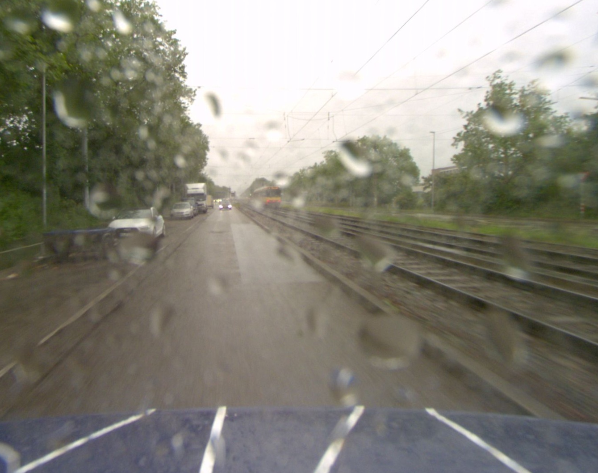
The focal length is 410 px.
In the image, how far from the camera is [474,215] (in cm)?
4673

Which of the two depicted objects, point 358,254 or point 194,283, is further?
point 358,254

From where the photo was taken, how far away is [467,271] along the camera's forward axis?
33.2 feet

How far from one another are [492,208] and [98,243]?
4251 cm

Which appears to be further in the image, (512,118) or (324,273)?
(512,118)

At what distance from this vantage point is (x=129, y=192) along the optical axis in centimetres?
3349

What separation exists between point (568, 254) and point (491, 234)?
12.9 ft

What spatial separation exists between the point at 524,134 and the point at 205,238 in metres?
34.3

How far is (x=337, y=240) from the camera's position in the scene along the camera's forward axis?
16775 mm

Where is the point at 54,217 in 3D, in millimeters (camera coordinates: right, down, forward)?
(-12529, -907, 18704)

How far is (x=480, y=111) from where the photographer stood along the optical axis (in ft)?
147

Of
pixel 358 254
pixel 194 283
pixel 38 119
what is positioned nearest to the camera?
pixel 194 283

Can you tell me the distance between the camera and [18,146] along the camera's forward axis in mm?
22948

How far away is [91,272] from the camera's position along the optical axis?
9.38 metres

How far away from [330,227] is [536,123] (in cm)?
2404

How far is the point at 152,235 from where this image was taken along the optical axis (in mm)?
14351

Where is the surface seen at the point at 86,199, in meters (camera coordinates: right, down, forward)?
(-14.54, -2.46, 25.30)

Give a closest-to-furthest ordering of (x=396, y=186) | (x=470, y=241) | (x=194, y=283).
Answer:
(x=194, y=283)
(x=470, y=241)
(x=396, y=186)

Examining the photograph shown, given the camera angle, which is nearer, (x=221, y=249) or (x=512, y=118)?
(x=221, y=249)

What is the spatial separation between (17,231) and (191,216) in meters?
19.0

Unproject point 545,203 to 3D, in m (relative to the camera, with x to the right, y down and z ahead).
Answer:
(20.91, -3.17, 40.65)

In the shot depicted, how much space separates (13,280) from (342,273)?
7403 mm

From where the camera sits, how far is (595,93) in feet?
108
